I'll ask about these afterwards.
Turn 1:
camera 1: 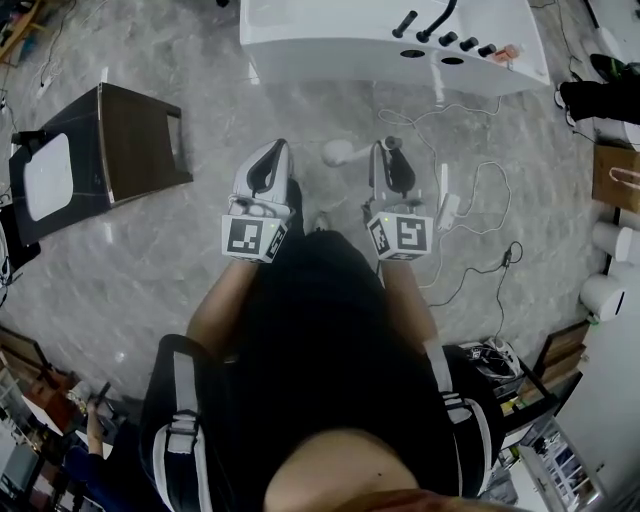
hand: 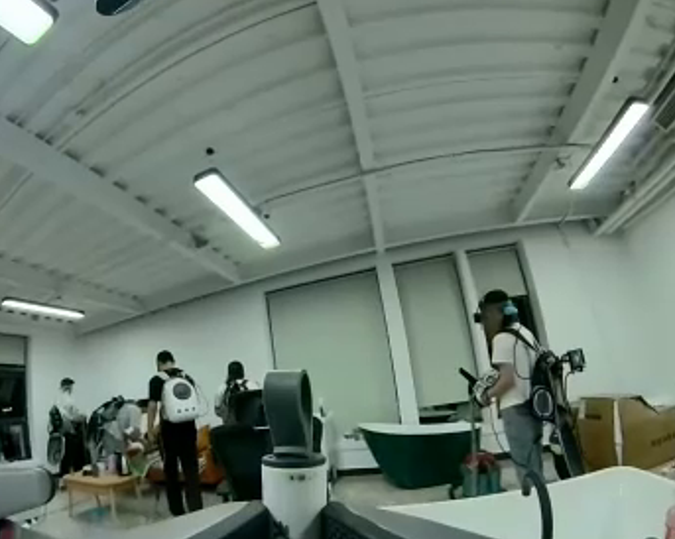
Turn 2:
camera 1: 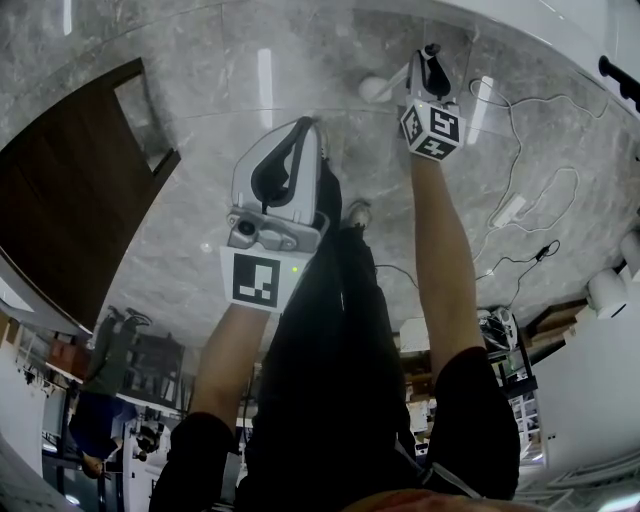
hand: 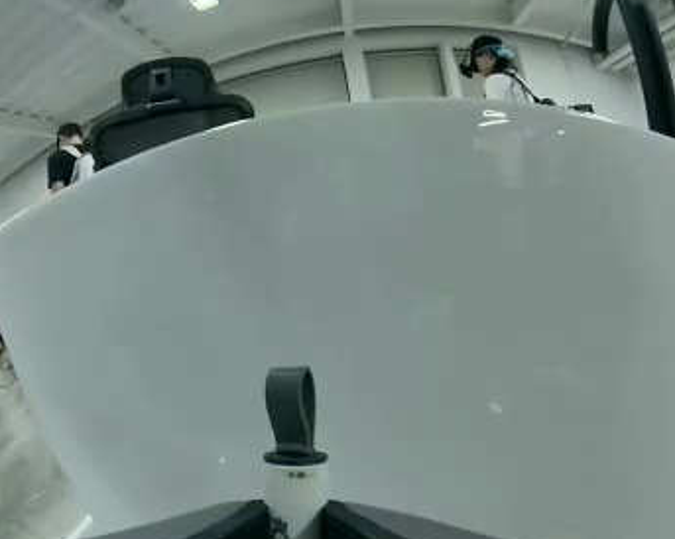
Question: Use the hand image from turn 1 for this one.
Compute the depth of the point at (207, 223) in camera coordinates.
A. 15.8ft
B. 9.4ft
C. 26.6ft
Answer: B

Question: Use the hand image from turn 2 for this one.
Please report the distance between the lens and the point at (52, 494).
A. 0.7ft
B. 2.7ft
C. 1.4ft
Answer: C

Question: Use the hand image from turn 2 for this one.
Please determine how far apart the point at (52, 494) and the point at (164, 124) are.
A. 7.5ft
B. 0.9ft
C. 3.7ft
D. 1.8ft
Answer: C

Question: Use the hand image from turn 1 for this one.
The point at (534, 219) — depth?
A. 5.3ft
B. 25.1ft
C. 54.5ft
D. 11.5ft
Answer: D

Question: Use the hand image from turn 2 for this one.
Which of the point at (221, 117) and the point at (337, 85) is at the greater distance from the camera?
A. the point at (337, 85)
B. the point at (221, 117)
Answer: A

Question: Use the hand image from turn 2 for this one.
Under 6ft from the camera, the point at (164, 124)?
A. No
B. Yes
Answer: B

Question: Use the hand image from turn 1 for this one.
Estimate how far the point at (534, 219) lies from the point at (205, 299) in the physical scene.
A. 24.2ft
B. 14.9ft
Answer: B

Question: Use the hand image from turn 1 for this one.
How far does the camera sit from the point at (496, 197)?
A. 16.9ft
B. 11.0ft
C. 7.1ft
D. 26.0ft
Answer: B

